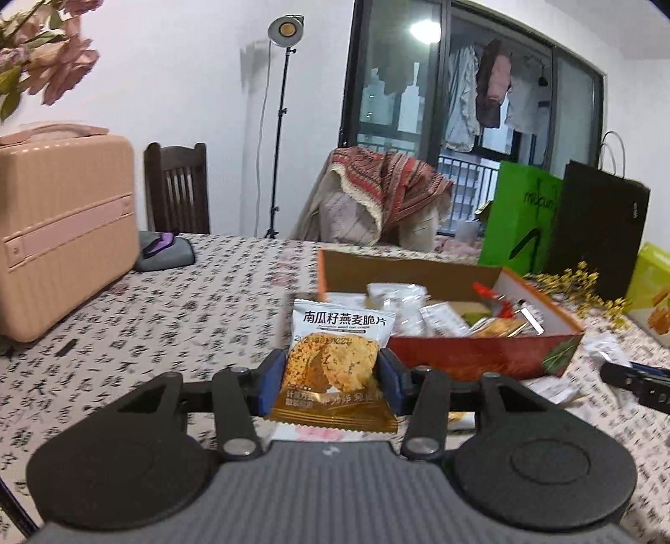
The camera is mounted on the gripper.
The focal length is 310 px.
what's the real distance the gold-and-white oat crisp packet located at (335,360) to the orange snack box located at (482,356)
20.8cm.
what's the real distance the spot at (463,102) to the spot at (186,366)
280.9cm.
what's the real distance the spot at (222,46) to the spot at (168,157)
72.4cm.
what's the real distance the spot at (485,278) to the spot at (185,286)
50.1cm.
